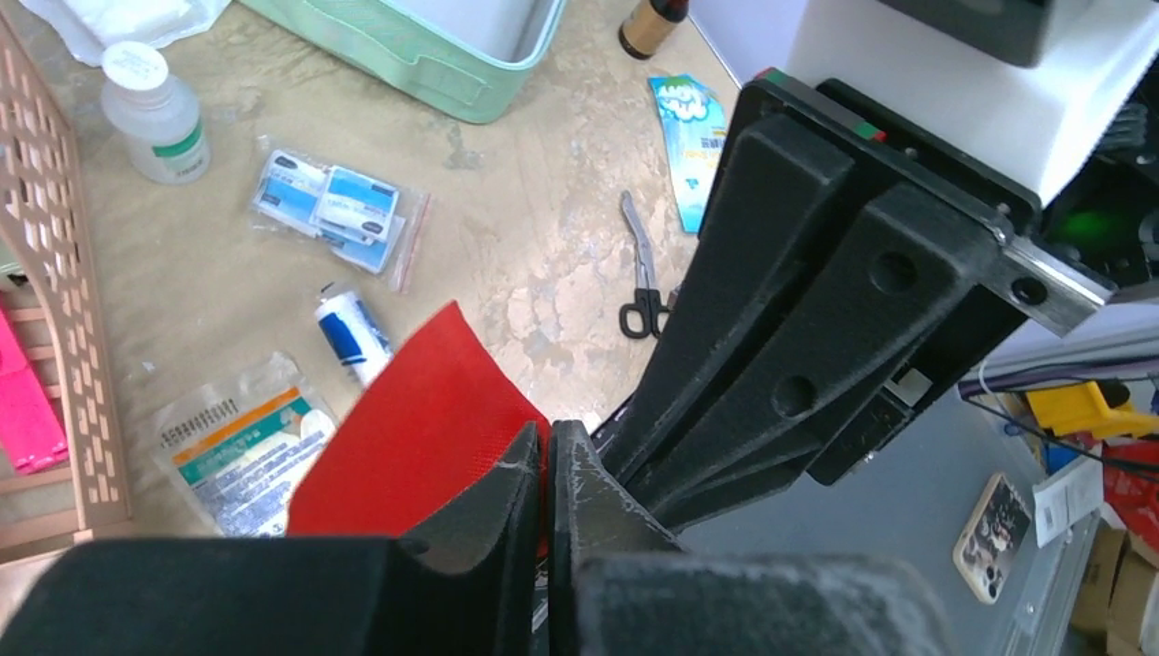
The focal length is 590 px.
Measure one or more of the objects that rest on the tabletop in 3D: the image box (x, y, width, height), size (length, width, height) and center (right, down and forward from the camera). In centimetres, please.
white plastic bottle: [101, 41, 109, 143]; [4.1, 3.6, 10.1]; [-25.1, -11.7, 35.3] cm
plastic packet: [250, 148, 179, 144]; [11.4, 7.9, 1.7]; [-17.4, -8.4, 43.1] cm

